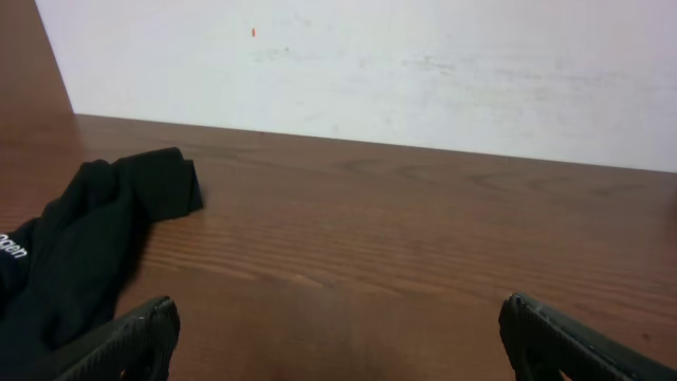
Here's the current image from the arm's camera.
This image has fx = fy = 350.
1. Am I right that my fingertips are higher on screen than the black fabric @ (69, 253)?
No.
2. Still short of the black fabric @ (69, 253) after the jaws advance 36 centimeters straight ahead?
no
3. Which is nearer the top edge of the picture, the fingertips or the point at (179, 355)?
The fingertips are closer to the top edge than the point at (179, 355).
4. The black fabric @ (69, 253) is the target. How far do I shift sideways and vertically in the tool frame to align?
It's 21.4 centimeters to the left and 9.0 centimeters down in the gripper's frame.
